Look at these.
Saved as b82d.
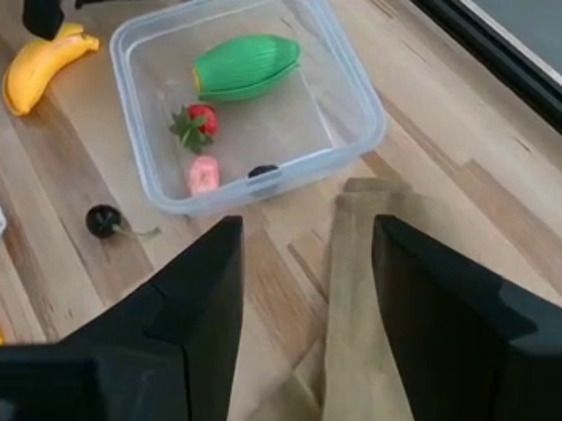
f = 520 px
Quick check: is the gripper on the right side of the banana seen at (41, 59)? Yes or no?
Yes.
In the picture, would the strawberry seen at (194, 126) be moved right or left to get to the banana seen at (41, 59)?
Left.
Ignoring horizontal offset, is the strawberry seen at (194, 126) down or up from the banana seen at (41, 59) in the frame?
Down.
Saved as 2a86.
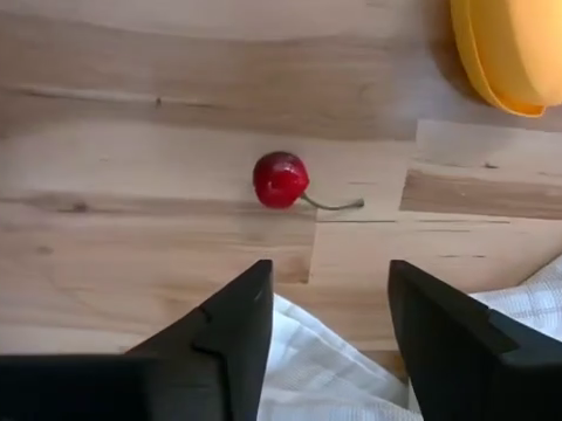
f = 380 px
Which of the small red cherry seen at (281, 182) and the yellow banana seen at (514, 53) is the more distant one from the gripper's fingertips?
The yellow banana.
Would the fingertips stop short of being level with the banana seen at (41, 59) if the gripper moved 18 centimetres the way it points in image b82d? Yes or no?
Yes.
